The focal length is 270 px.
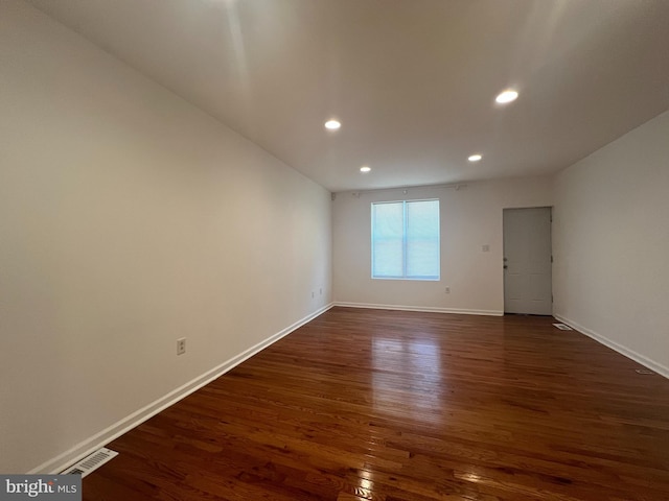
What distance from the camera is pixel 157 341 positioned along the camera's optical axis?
2.17 meters

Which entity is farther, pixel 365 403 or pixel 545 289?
pixel 545 289

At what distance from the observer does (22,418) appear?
1422 mm

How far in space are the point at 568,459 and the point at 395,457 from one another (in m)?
1.03

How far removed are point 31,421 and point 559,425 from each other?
3299mm

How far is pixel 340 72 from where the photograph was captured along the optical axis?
6.65 ft

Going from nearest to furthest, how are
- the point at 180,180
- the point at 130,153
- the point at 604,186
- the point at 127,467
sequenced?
the point at 127,467 < the point at 130,153 < the point at 180,180 < the point at 604,186

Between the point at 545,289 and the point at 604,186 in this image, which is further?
the point at 545,289

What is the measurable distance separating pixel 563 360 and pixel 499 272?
238cm

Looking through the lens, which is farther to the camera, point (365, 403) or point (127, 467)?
point (365, 403)

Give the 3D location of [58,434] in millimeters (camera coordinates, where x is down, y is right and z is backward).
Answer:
(1059, -1587, -1564)

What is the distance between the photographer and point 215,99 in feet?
7.87

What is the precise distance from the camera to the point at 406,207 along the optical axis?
596 cm

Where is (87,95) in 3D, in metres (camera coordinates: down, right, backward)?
(-0.97, -1.55, -1.71)

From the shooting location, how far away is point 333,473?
1.56m

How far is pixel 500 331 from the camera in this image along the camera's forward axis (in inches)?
169

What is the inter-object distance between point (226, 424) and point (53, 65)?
252 centimetres

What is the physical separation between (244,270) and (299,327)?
70.0 inches

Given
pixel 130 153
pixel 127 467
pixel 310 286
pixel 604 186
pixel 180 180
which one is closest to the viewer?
pixel 127 467

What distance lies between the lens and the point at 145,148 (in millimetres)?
2084

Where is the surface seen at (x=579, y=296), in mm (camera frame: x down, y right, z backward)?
(721, 3801, -4227)

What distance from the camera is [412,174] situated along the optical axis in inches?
190

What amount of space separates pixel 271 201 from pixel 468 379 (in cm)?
314
